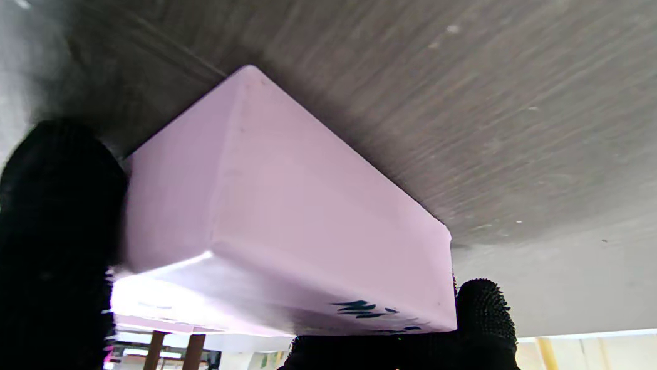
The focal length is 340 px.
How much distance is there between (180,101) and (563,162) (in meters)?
0.09

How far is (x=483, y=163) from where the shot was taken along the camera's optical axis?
8.1 cm

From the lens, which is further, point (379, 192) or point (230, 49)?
point (379, 192)

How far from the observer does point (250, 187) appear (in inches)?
2.06

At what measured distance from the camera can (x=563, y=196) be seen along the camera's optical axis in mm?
91

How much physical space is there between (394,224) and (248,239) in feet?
0.14

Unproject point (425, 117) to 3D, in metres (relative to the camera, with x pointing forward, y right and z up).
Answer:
(0.069, 0.019, 0.013)

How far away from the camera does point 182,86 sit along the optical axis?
6.7cm

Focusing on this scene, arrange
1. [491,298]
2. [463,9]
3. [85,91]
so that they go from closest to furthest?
[463,9] < [85,91] < [491,298]

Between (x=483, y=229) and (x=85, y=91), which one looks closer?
(x=85, y=91)

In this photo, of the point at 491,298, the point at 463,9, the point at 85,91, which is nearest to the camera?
the point at 463,9

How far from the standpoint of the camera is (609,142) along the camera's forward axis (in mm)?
69

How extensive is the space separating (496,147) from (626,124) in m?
0.02

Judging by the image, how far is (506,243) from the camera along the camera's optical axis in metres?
0.13

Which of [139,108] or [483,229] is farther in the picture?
[483,229]

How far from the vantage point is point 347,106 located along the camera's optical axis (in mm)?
67

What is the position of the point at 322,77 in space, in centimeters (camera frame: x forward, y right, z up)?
(6.2, -0.1, 1.9)

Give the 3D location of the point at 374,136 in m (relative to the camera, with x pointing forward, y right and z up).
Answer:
(0.074, 0.010, 0.010)

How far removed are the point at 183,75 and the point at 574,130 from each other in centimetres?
7.6

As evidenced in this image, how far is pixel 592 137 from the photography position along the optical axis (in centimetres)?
6.9

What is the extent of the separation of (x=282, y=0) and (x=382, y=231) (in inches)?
1.93

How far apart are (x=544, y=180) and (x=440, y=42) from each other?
0.05 metres

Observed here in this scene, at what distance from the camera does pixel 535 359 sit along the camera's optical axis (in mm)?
397
